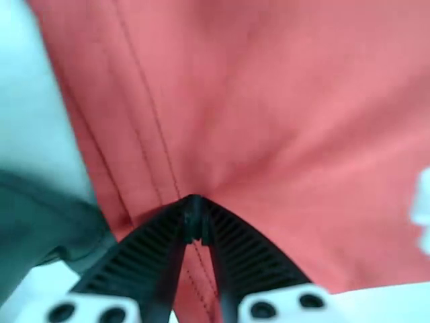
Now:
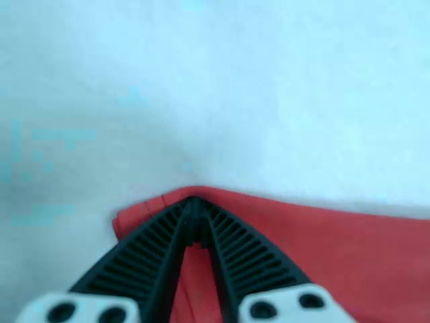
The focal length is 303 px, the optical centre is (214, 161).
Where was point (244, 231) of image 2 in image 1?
on the gripper
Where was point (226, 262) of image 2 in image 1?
on the gripper
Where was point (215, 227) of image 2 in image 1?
on the gripper
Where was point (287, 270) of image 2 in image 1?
on the gripper
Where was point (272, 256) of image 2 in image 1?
on the gripper
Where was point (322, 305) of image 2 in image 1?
on the gripper
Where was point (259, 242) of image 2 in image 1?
on the gripper
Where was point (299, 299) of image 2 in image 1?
on the gripper
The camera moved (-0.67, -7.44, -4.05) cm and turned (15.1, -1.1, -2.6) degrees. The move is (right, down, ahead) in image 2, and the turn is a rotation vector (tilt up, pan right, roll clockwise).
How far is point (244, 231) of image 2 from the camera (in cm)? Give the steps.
In image 1: it moves with the camera, so can't triangulate
Depth ~ 10.5 cm
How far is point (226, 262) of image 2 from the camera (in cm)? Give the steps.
In image 1: it moves with the camera, so can't triangulate
Depth ~ 9.2 cm
